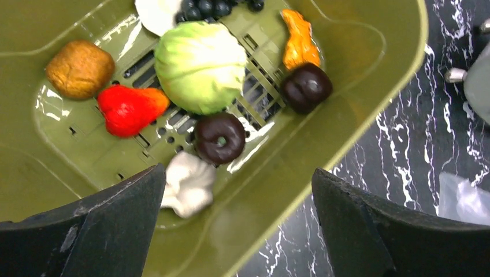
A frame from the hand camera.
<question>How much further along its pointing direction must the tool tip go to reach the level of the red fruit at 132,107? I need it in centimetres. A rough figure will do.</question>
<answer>11</answer>
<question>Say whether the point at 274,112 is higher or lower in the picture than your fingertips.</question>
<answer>higher</answer>
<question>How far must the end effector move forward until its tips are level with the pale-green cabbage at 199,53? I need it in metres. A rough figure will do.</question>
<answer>0.14</answer>
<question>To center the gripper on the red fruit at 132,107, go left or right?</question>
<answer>left</answer>
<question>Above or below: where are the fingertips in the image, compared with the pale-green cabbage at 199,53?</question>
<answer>below</answer>
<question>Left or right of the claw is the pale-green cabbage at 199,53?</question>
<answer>left</answer>
